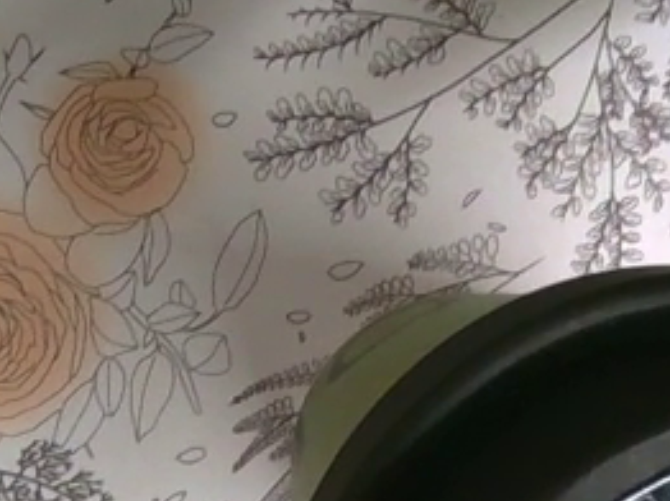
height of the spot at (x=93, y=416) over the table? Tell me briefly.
It's 0.0 cm up.
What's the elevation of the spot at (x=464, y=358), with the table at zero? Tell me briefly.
It's 11.0 cm up.
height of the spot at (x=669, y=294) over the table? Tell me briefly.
Its height is 11.1 cm.
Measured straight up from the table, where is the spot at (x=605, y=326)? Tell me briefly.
Its height is 11.2 cm.
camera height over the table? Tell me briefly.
The camera is at 19.8 cm.
